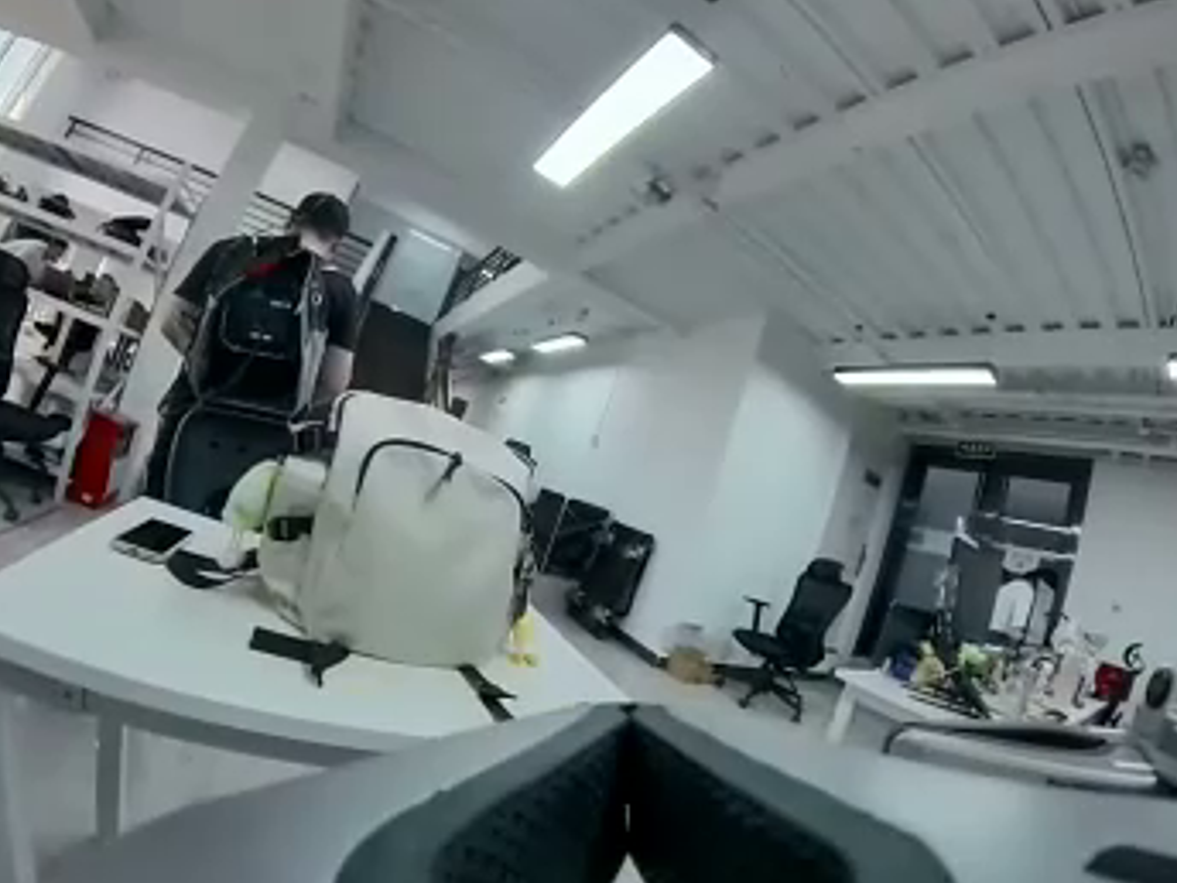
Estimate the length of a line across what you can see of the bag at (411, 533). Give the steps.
Actual size ~ 33.4 cm
Edges: (272, 502), (526, 560)
Size in the image = sqrt((526 - 272)**2 + (560 - 502)**2) = 261 px
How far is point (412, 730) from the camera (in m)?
0.455
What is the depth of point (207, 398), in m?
1.056
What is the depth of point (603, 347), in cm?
549.5
